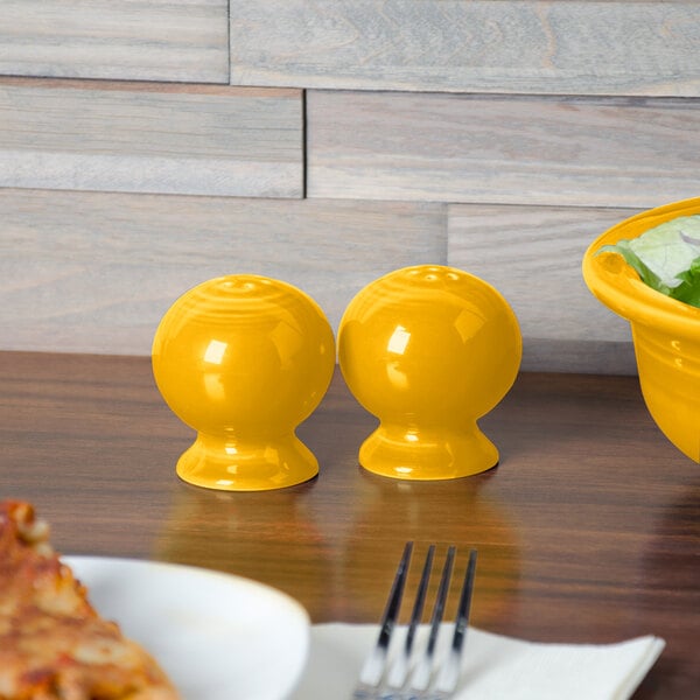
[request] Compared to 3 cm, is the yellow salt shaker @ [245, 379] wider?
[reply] Yep.
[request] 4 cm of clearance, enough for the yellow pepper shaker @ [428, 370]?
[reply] Nope.
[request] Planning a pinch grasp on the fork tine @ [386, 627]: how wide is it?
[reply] 0.3 cm.
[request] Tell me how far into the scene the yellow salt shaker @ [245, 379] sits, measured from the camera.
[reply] 57.3 cm.
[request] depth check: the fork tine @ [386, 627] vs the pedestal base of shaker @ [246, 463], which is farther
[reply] The pedestal base of shaker.
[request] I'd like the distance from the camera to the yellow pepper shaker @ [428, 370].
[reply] 58.2 cm.
